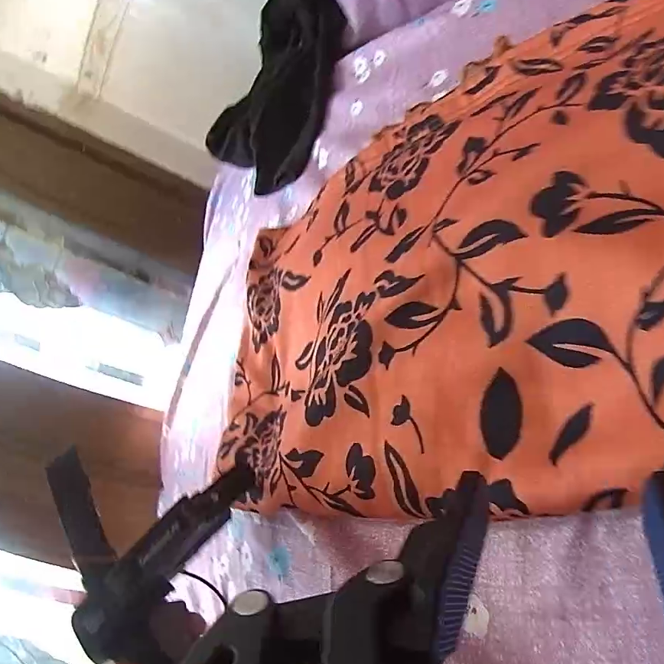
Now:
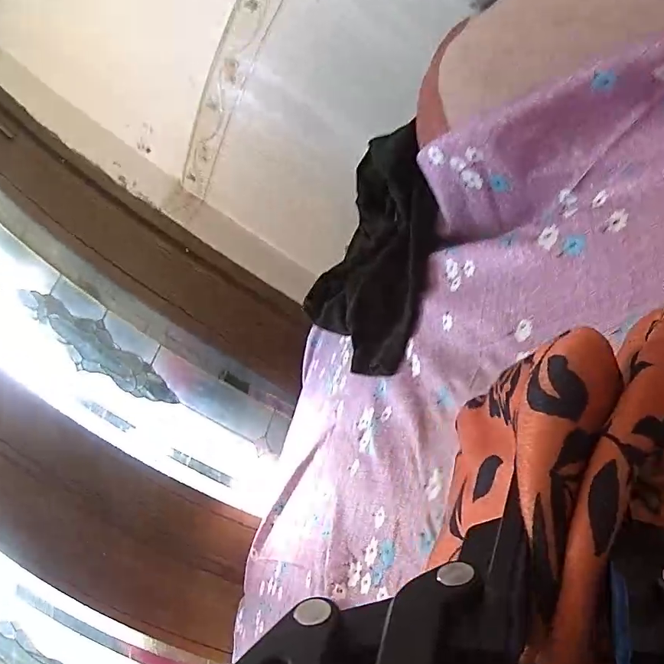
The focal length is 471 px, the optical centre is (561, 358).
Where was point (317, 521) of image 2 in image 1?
[225, 357]
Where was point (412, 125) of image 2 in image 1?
out of view
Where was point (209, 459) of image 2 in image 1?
[118, 361]
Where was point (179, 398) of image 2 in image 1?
[82, 301]
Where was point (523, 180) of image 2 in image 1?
out of view
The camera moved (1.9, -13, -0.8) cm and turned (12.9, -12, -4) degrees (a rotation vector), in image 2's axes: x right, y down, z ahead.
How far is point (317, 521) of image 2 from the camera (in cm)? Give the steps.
Match in image 1: (225, 357)
Lens distortion: too large to triangulate
Estimated depth: about 51.3 cm
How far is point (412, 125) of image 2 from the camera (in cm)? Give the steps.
Match in image 1: out of view, so can't triangulate
Estimated depth: about 55.3 cm
